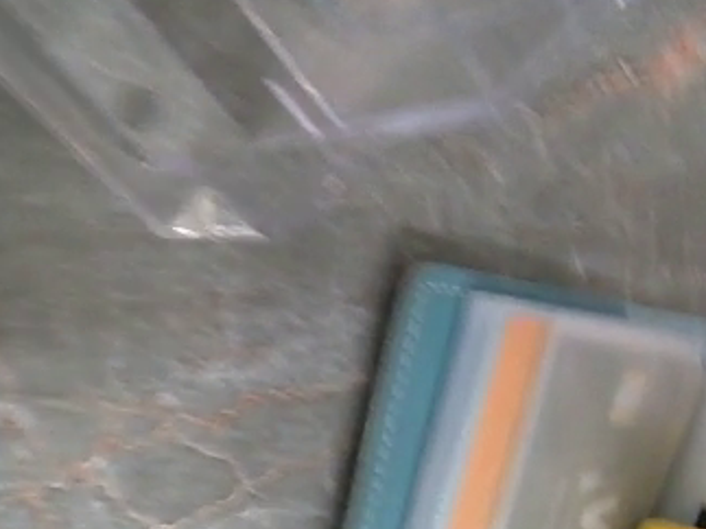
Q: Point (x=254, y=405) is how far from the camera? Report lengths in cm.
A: 14.9
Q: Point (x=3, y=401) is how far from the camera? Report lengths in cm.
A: 12.8
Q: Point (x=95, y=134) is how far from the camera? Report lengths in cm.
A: 13.0
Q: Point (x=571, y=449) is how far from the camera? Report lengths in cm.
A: 17.4
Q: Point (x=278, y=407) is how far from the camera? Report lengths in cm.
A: 15.2
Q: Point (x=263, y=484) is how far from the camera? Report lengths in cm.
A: 15.2
